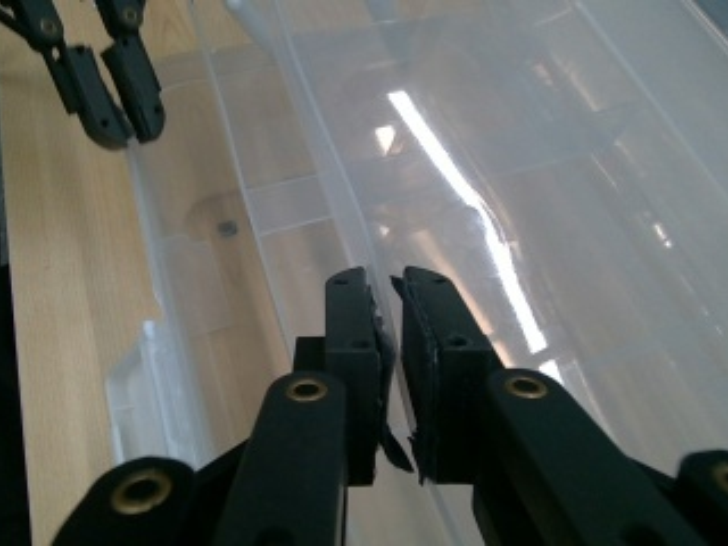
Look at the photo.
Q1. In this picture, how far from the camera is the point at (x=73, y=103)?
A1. That's 189mm.

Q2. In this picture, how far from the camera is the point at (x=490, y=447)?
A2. That's 71mm.

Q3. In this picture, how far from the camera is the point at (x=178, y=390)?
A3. That's 166mm.

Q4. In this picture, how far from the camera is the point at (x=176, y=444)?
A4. That's 158mm.

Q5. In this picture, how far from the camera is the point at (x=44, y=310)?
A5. That's 274mm.

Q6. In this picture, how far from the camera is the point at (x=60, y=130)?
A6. That's 332mm.

